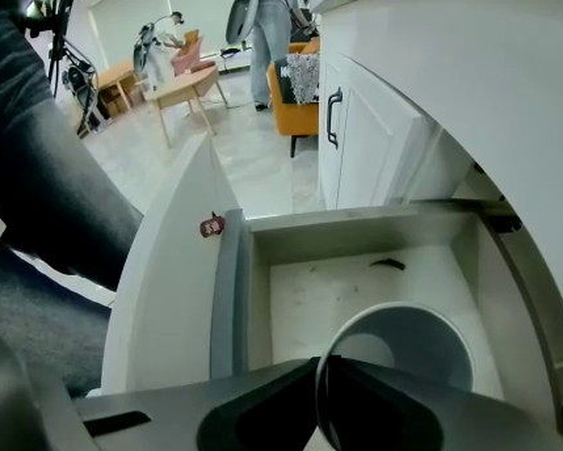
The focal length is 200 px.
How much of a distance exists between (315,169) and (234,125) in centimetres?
97.5

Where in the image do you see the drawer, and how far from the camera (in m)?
(341, 278), 0.175 m

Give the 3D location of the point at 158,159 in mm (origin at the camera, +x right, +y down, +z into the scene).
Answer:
(-1044, -570, 1595)

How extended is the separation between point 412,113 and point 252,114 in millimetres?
1902

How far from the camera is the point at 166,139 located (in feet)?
5.561

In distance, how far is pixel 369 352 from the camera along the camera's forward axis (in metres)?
0.104

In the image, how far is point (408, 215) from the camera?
14.2cm

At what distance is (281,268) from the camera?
0.639 ft

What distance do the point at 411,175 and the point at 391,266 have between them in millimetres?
92

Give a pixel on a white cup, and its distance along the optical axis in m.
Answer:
[414,344], 0.091 m

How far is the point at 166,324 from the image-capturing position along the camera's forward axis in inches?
2.71

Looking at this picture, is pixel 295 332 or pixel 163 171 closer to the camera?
pixel 295 332

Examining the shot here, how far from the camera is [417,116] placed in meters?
0.115

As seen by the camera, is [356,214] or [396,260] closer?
[356,214]

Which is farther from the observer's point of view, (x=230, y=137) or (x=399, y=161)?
(x=230, y=137)

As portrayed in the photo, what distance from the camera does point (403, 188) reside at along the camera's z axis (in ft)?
0.539

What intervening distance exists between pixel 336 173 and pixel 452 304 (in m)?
0.408

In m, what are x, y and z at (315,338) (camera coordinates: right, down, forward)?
(0.026, 0.097, 0.148)

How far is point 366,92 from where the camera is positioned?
0.687ft
